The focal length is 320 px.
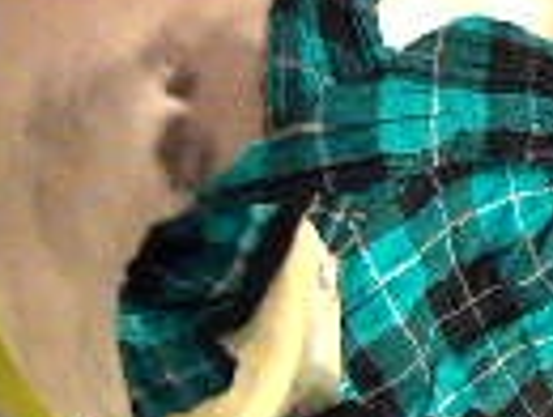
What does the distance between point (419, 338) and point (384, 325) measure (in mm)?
20

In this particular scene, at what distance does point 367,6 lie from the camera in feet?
0.421

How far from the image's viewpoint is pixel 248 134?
0.500 ft

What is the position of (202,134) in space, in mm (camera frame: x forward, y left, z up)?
(155, 35, 32)

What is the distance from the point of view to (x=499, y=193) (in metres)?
0.133

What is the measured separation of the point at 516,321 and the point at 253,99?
172mm

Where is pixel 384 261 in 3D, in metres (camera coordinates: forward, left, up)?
(0.137, -0.045, -0.024)

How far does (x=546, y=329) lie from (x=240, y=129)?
186mm

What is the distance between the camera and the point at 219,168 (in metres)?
0.158

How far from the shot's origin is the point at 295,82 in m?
0.140

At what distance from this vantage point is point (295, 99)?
0.459 ft

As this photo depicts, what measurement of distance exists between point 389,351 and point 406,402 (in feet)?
0.105

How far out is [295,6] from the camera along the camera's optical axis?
0.439 ft

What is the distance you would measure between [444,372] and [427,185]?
4.02 inches

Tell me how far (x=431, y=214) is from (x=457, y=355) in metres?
0.081

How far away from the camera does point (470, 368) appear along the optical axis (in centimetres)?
14.6

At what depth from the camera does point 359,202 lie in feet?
0.427

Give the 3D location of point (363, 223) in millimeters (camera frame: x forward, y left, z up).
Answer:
(132, -35, -7)
